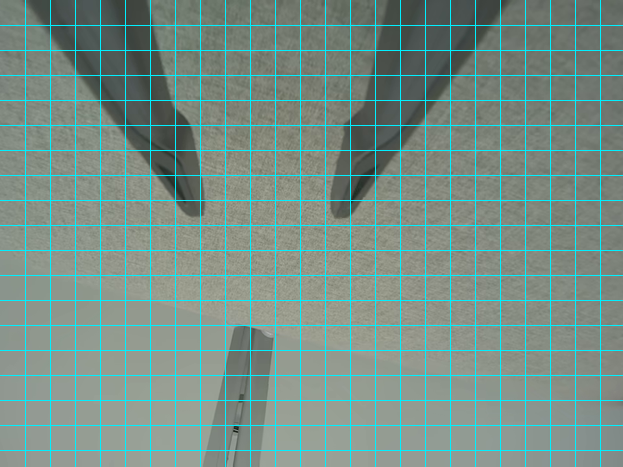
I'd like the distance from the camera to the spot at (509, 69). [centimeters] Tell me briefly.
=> Estimated at 10.4cm.
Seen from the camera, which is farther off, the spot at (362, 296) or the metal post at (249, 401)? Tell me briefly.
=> The more distant is the metal post at (249, 401).
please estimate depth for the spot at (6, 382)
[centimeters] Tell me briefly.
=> Estimated at 38.5cm.
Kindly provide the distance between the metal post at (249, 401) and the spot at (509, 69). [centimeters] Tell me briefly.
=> Somewhere around 53.6cm.
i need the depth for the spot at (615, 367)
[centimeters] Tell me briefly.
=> The spot at (615, 367) sits about 27.2cm away.
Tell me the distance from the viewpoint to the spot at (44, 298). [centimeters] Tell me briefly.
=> I'd estimate 46.5cm.
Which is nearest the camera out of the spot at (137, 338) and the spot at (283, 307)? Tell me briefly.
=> It's the spot at (283, 307).
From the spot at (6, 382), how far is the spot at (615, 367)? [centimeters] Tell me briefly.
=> Looks like 68.3cm.
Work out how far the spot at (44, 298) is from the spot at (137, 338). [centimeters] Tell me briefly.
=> I get 16.1cm.
